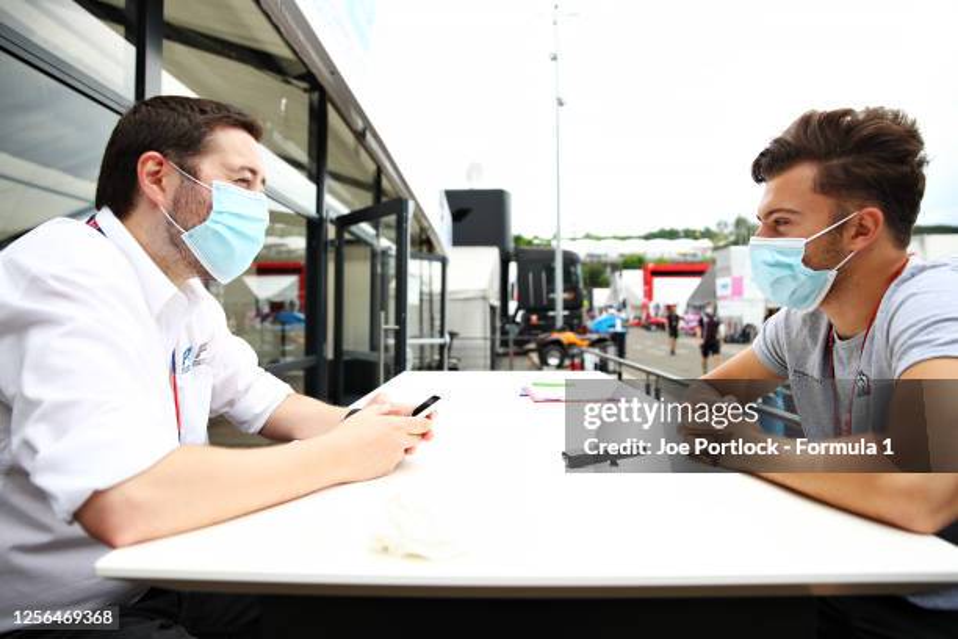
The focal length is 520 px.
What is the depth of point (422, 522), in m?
0.689
